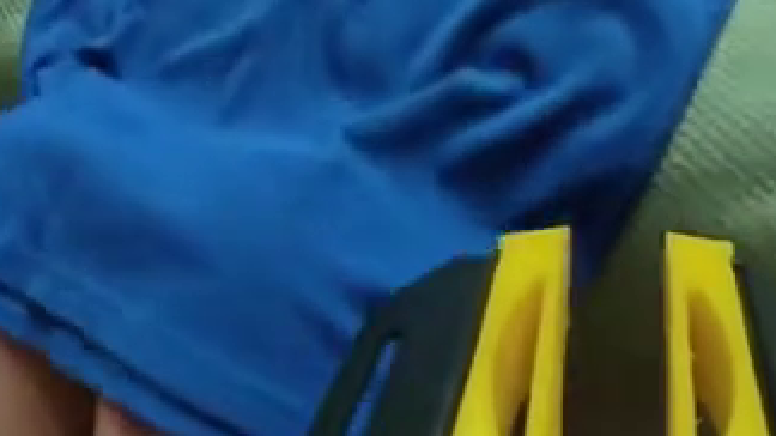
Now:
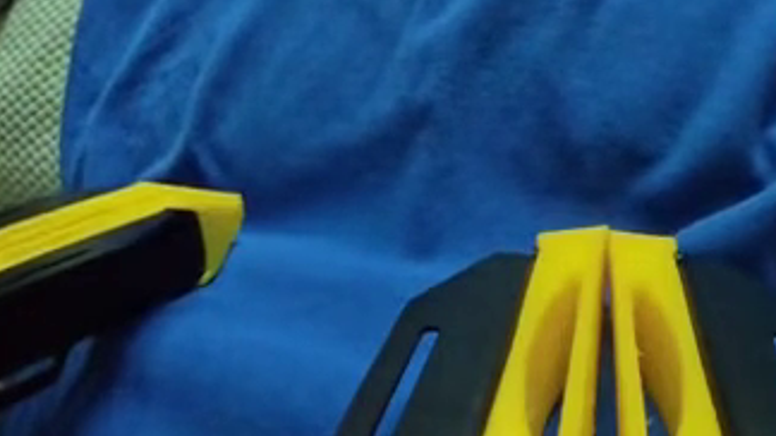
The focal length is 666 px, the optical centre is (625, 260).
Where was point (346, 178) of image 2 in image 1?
[203, 67]
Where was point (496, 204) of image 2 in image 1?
[288, 98]
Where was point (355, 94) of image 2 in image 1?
[222, 15]
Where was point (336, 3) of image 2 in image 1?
out of view
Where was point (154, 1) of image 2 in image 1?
out of view
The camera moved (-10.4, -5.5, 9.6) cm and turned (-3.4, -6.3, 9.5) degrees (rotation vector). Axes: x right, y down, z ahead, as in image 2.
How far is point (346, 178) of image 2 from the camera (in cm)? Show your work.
Same point in image 1: (203, 67)
Lens distortion: too large to triangulate
Estimated depth ~ 22.5 cm
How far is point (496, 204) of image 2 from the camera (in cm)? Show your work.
Same point in image 1: (288, 98)
Lens distortion: too large to triangulate
Estimated depth ~ 21.5 cm
